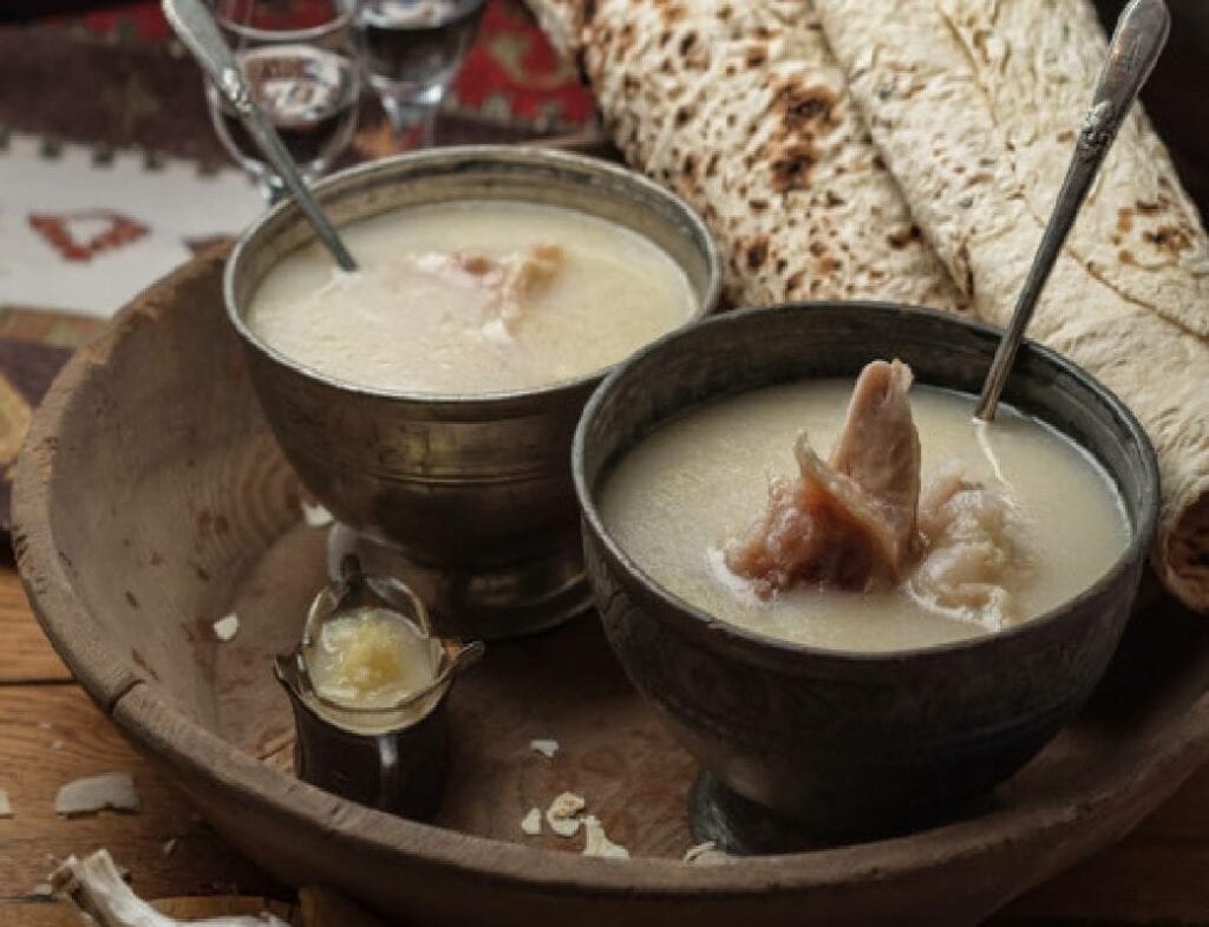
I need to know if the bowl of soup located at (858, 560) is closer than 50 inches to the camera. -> yes
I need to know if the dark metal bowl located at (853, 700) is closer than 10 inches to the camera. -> no
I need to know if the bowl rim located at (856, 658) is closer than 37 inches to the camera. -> yes
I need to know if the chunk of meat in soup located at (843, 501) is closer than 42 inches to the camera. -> yes
